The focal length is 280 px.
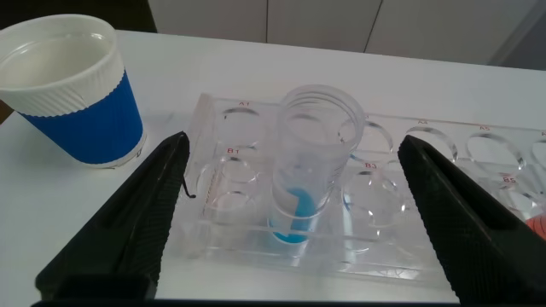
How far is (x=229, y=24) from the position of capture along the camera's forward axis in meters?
1.004

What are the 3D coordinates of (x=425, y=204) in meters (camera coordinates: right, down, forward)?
(0.056, 0.019, 0.098)

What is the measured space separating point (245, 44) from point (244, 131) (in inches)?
7.78

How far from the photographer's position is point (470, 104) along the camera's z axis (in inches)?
10.73

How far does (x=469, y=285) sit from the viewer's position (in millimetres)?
76

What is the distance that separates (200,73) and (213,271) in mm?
199

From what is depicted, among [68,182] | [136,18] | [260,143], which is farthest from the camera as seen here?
[136,18]

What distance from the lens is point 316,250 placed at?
18.5 cm

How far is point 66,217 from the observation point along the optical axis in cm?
19.5

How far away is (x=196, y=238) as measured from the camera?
7.41 inches

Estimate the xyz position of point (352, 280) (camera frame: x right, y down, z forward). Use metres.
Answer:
(0.054, 0.082, 0.175)

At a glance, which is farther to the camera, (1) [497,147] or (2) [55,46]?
(1) [497,147]

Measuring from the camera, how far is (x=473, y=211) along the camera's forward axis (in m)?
0.078

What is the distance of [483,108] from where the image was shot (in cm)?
27.0

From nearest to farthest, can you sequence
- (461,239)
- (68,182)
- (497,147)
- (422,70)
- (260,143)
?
(461,239) < (260,143) < (68,182) < (497,147) < (422,70)

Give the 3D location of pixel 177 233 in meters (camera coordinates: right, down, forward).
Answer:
(-0.063, 0.056, 0.190)

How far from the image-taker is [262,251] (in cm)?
18.4

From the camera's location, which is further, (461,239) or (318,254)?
(318,254)

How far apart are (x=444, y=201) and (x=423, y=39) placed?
0.998 meters

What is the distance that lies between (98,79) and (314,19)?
3.271ft

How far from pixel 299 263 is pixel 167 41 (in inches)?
11.31

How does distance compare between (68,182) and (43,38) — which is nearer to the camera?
(43,38)

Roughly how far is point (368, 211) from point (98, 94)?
190 mm
